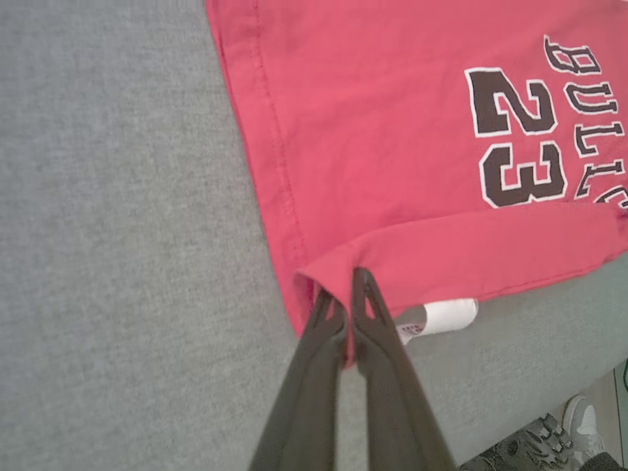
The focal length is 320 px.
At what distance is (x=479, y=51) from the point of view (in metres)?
0.199

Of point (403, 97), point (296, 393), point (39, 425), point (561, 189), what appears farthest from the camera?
point (561, 189)

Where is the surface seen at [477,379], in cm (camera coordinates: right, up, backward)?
(11.0, -9.7, -20.1)

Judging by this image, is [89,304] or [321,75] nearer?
[89,304]

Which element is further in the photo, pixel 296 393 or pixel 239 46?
pixel 239 46

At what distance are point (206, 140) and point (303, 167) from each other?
0.045 meters

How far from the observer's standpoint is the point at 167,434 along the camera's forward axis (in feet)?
0.472

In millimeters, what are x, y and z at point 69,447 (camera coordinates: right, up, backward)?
(-101, -87, -133)

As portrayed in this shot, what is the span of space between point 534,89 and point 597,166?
3.33 inches

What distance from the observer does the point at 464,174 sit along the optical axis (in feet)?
0.623

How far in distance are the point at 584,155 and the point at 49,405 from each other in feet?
1.149

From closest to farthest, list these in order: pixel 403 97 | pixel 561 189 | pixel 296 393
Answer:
pixel 296 393
pixel 403 97
pixel 561 189

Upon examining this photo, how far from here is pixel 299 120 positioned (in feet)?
0.524

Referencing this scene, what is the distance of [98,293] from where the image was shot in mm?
137

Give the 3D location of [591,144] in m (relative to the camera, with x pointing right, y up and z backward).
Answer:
(0.215, 0.072, -0.225)

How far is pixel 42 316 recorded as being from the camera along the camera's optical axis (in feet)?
0.432

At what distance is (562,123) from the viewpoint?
21.8 centimetres

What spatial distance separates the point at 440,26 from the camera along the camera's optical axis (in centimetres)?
19.2

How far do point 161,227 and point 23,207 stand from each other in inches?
1.95

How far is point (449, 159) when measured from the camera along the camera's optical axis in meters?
0.187

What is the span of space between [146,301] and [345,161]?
11.2 centimetres

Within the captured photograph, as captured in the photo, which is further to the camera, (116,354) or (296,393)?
(116,354)

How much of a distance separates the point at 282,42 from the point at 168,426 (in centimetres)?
18.8
